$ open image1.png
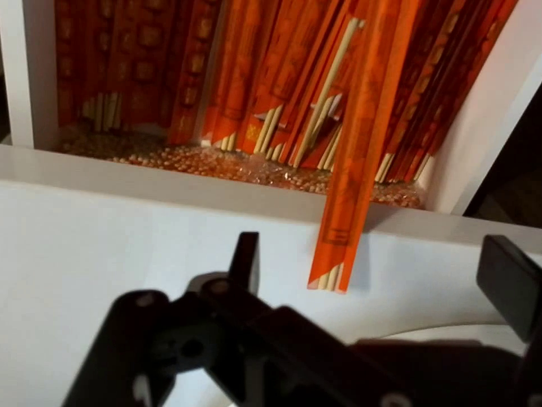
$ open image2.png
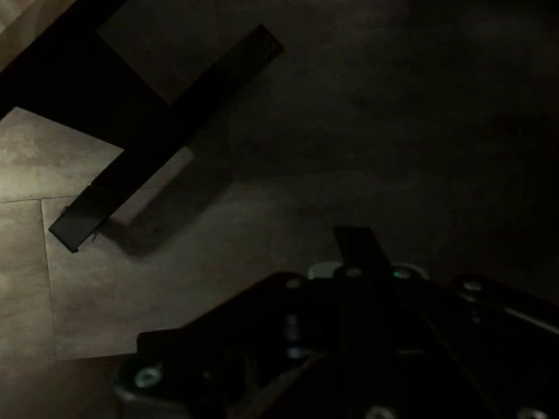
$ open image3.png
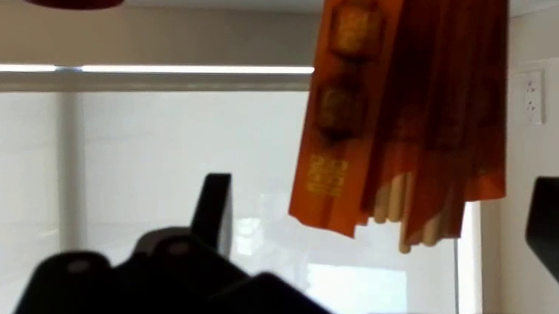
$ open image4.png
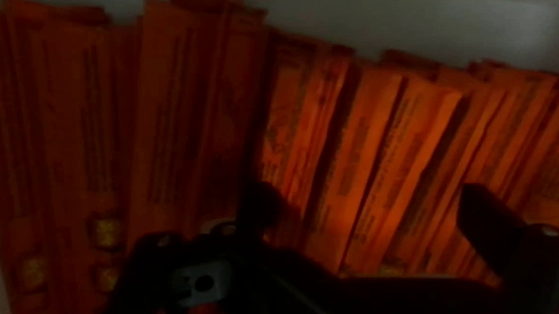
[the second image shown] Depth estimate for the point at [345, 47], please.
~107.2 cm

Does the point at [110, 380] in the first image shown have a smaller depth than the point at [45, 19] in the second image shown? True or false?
true

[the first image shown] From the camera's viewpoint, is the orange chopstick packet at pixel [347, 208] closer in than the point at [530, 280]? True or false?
false

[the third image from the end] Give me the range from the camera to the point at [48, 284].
~103.3 cm

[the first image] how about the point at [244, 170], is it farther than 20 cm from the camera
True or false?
true

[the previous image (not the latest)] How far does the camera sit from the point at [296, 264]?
~122.2 cm

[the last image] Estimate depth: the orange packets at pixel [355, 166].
~13.3 cm

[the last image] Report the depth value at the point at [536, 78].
~13.9 cm

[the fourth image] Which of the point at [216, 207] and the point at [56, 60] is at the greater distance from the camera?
the point at [216, 207]

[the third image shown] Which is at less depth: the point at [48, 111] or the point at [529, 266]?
the point at [48, 111]

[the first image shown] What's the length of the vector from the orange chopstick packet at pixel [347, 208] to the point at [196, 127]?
~17.3 cm

